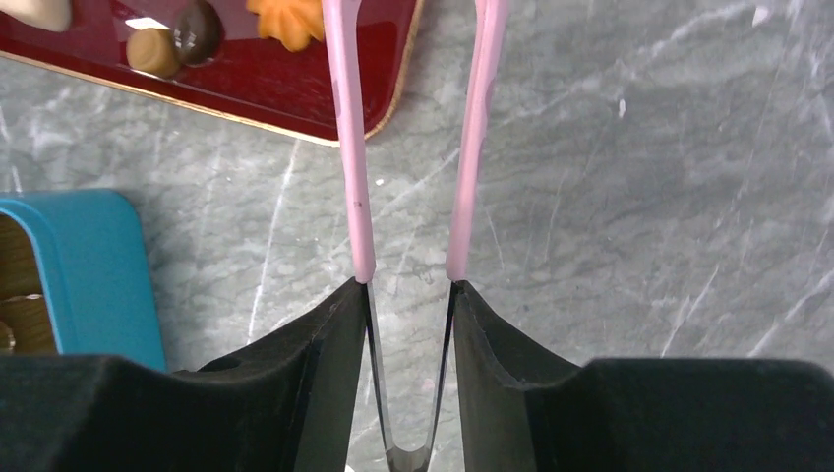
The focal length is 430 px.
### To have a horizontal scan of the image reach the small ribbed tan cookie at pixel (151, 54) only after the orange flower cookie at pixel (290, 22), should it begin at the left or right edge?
Right.

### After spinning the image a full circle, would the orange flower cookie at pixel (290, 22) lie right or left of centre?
Left.

